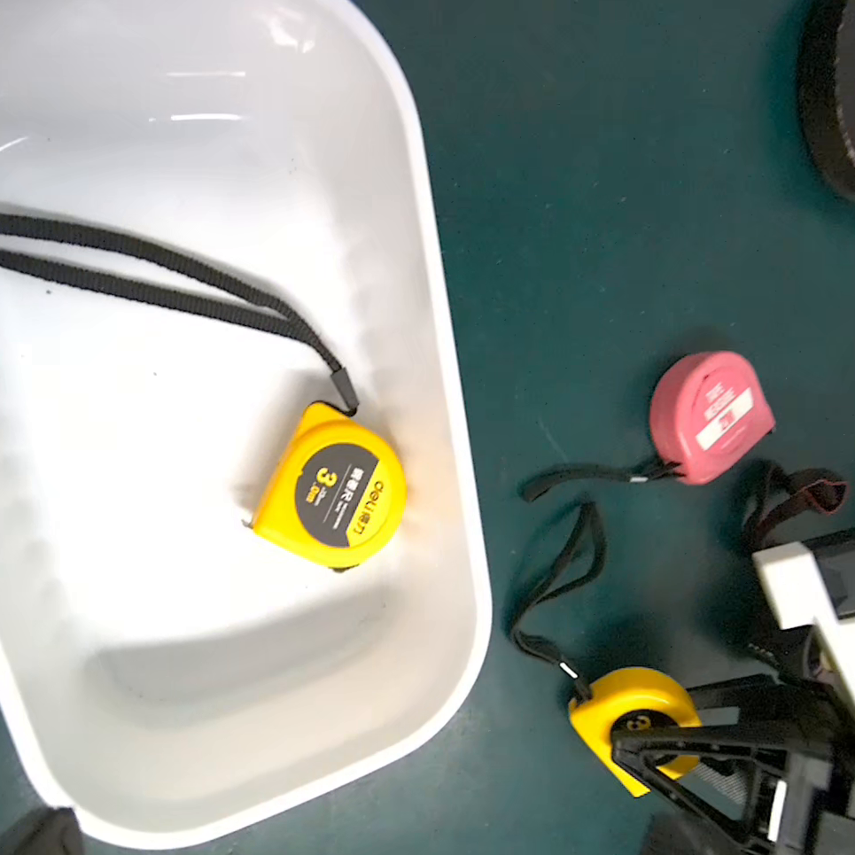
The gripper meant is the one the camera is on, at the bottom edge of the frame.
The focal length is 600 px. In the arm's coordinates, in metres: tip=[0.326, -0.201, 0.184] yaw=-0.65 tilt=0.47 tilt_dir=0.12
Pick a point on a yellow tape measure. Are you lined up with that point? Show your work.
Yellow tape measure: at (626, 710)
Spot straight below the gripper: (227, 578)
Offset right in the picture ≈ 0.195 m
Offset up in the picture ≈ -0.077 m
Picture right, in the arm's axes = (cos(yaw), sin(yaw)) = (cos(-0.65), sin(-0.65)) = (0.796, -0.605)
Picture up, in the arm's axes = (-sin(yaw), cos(yaw)) = (0.605, 0.796)
Move = offset right * picture right + offset up * picture up = 0.195 * (0.796, -0.605) + (-0.077) * (0.605, 0.796) = (0.109, -0.179) m
Target = tip + move = (0.326, -0.201) + (0.109, -0.179) = (0.435, -0.380) m
Length of the move = sqrt(0.109^2 + (-0.179)^2) = 0.210 m
Lined up (within 0.02 m)? 0.210 >= 0.02, so no
